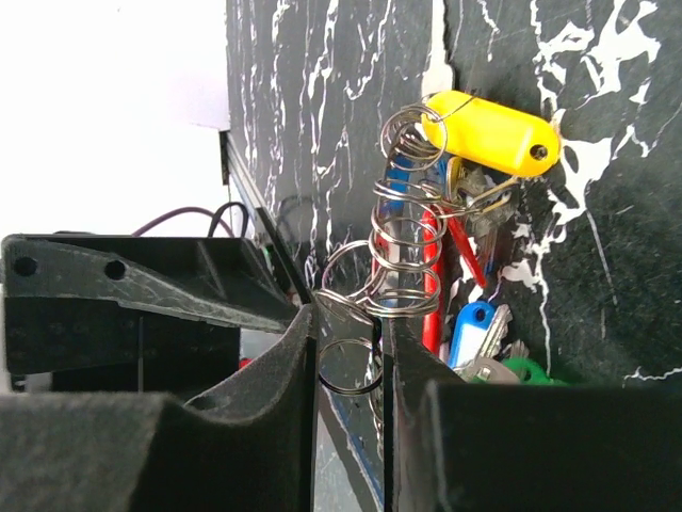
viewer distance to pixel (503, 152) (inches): 5.9
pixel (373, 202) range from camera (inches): 11.5
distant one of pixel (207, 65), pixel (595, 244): pixel (207, 65)
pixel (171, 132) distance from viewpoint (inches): 28.4
